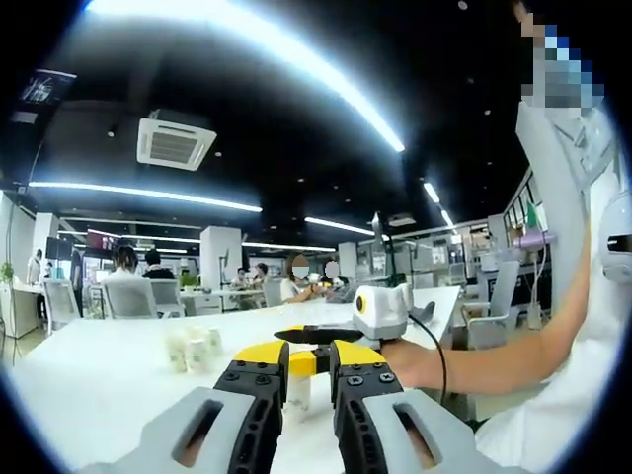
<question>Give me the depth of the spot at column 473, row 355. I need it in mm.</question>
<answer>It's roughly 213mm from the lens.</answer>
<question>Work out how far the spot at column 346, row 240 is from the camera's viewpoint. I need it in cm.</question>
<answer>Somewhere near 565.8cm.</answer>
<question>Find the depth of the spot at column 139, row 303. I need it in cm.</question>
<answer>About 100.1cm.</answer>
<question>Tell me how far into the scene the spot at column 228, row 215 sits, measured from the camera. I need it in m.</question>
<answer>It's about 4.675m away.</answer>
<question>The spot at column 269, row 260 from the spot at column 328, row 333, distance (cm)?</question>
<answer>It comes to 531.6cm.</answer>
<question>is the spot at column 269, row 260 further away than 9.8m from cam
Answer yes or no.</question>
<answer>No</answer>
